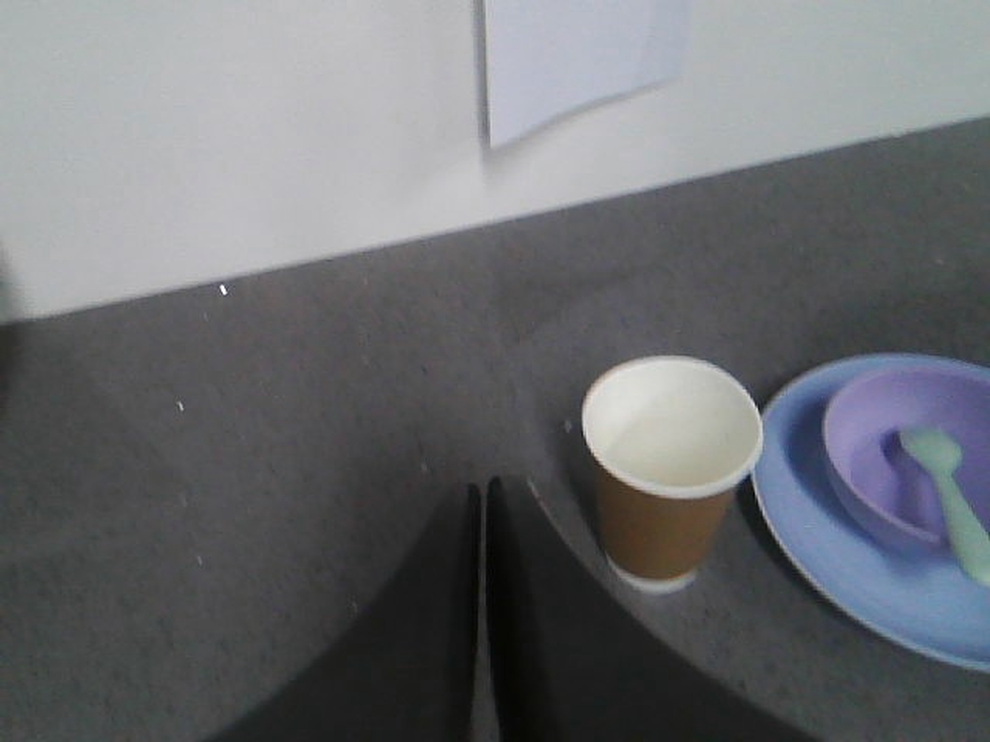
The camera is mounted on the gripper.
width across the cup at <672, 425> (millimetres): 78
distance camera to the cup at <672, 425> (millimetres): 423
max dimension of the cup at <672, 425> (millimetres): 124
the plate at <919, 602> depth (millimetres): 415
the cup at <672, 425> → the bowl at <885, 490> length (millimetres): 154
